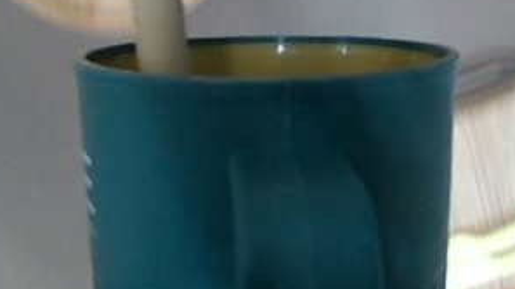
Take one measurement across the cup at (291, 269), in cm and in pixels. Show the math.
Real size ≈ 6.5 cm
Endpoints: (94, 269), (444, 269)
Size in pixels = 444 - 94 = 350 px
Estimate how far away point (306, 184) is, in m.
0.102
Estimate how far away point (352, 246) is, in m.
0.105
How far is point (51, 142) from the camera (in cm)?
42.2
